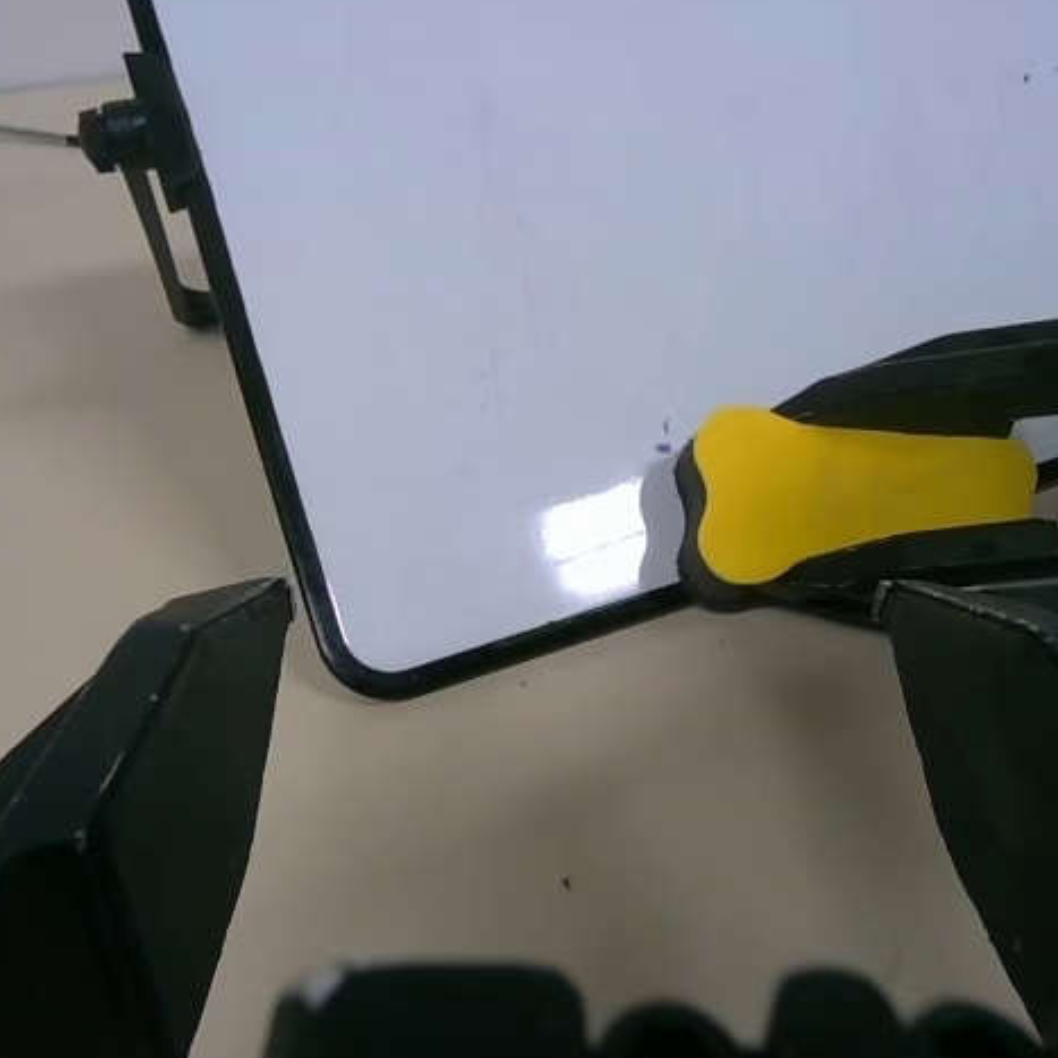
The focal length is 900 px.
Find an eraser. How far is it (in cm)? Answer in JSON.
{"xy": [846, 497], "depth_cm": 16.7}
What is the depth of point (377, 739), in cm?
16.2
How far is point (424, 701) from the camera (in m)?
0.168
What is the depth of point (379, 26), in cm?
19.5
